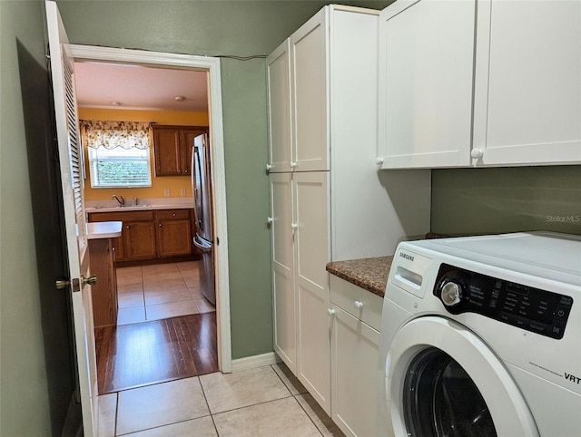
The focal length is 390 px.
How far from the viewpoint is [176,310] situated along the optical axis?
3.97m

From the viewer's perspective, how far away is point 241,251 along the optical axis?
2.67m

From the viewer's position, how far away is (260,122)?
261cm

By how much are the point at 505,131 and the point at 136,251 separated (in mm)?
5529

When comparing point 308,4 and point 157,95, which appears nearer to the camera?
point 308,4

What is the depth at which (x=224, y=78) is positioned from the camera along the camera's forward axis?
2.49 m

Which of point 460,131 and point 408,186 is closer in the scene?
point 460,131

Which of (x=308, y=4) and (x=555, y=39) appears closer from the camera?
(x=555, y=39)

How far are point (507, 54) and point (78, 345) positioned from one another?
196 centimetres

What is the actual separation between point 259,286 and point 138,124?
454 cm

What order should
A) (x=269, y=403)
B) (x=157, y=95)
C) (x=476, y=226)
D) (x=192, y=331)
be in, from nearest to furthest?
(x=476, y=226)
(x=269, y=403)
(x=192, y=331)
(x=157, y=95)

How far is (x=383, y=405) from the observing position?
4.17ft

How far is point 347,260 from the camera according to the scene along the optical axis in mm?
1908

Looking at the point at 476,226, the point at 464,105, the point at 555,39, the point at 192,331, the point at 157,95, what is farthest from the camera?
the point at 157,95

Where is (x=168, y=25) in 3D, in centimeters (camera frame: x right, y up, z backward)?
(-73, 115, -234)

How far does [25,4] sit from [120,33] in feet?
2.08

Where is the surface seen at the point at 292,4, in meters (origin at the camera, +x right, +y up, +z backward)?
(0.01, 1.40, -2.57)

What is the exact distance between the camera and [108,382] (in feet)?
8.58

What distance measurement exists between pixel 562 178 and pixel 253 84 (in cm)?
182

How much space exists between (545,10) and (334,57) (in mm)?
857

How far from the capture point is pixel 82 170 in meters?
2.26

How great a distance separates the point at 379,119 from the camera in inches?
74.6

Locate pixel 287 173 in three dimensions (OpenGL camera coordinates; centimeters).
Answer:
(-2, 27, -234)
